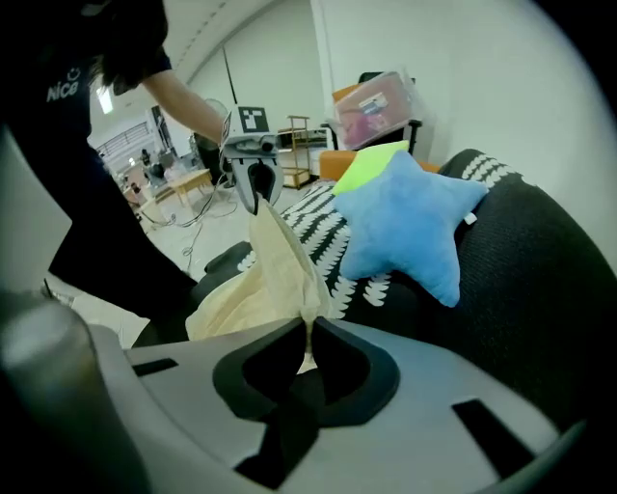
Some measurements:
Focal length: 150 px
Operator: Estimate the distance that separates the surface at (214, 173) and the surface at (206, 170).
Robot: 1.10 m
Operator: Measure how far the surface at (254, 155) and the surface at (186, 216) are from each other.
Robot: 2.04 m
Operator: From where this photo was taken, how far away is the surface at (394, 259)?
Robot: 0.23 m
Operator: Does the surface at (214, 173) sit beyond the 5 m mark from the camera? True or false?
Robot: false
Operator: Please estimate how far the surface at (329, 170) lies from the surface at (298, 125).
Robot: 1.16 m
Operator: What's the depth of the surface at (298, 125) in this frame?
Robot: 1.32 m
